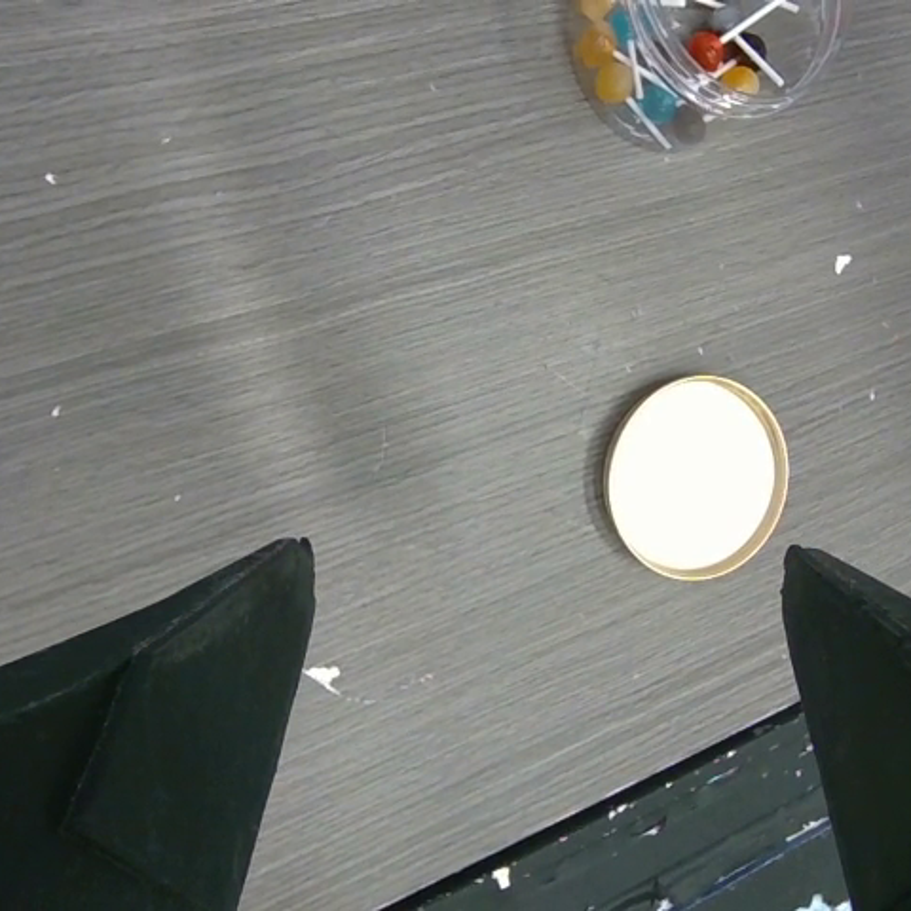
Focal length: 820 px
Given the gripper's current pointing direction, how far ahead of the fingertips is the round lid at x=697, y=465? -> 0.14 m
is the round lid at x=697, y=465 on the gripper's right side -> yes
